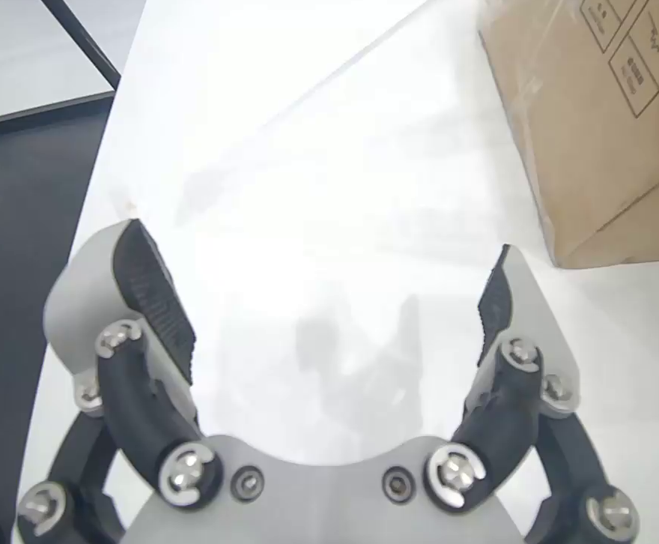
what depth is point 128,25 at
Roughly 1.376 m
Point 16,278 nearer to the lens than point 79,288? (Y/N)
N
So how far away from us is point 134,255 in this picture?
Roughly 0.093 m
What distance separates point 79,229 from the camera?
Roughly 0.277 m
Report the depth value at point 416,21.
Roughly 0.310 m
